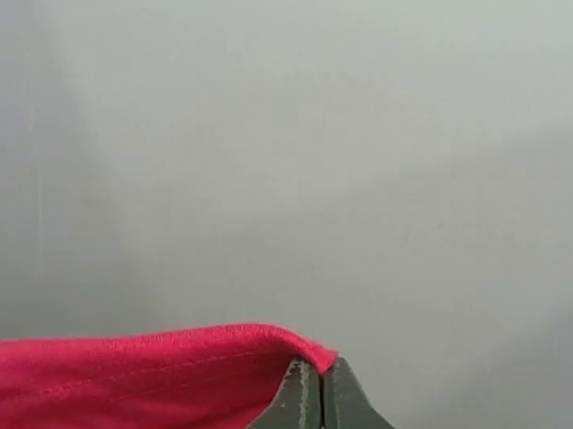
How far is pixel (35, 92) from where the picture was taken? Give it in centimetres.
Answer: 96.0
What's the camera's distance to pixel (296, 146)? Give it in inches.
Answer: 32.5
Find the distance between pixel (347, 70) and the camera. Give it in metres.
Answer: 0.775
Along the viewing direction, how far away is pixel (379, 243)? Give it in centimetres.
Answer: 81.4
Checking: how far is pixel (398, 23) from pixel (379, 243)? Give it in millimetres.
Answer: 269
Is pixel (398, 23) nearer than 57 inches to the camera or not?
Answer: Yes.
